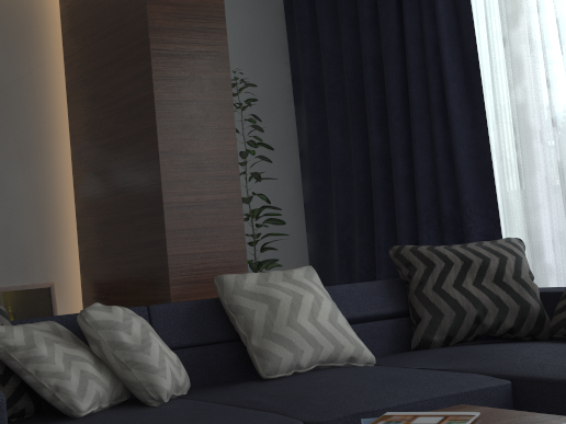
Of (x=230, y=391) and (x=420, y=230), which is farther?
(x=420, y=230)

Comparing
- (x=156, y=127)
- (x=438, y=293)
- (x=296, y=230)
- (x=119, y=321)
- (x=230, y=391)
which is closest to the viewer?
(x=119, y=321)

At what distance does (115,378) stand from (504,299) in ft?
5.71

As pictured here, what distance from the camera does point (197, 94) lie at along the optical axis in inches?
188

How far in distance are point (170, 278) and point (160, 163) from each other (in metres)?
0.55

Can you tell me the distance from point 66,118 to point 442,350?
2.81 m

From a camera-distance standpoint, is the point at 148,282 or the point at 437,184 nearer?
the point at 148,282

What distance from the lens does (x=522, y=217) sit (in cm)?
511

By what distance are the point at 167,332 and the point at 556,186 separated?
233 cm

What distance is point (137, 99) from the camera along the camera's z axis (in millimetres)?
4776

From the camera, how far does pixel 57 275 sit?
5.49m

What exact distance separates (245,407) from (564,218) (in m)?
2.49

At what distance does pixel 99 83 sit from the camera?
5127 millimetres

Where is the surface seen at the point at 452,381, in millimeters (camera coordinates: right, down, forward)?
(534, 539, 3150)

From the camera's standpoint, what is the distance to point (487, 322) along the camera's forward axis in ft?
13.1

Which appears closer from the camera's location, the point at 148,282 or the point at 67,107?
the point at 148,282

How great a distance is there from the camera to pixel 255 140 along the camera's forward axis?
6230 millimetres

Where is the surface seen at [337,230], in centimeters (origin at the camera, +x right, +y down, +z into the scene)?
(33, 12, 611)

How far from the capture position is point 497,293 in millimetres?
4036

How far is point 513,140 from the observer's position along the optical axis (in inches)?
202

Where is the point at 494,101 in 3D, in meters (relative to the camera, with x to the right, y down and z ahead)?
(1.09, -0.58, 5.15)

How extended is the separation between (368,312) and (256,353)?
0.76 meters

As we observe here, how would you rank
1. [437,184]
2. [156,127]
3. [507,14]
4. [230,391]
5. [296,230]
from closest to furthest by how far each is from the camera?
[230,391], [156,127], [507,14], [437,184], [296,230]
